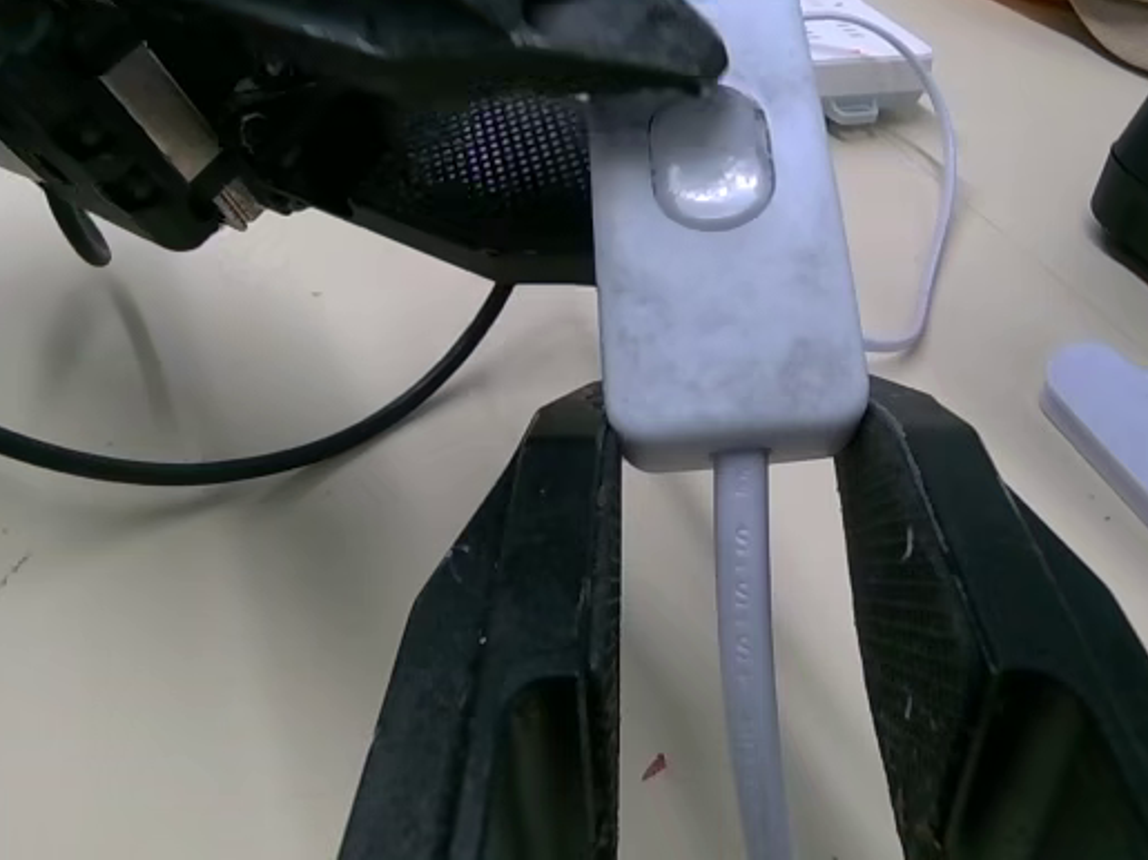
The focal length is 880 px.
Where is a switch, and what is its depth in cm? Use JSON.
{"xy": [725, 239], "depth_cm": 9.0}
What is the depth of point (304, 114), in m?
0.127
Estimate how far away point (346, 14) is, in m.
0.082
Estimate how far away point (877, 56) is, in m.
0.383
